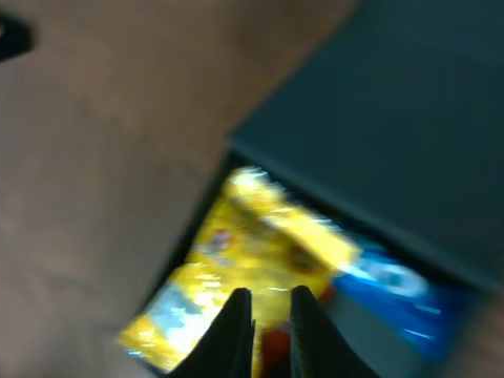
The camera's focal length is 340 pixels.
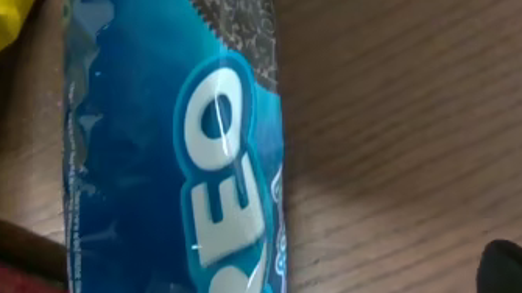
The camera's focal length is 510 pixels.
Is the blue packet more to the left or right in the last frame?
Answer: left
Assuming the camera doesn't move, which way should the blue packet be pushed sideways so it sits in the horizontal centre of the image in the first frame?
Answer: left
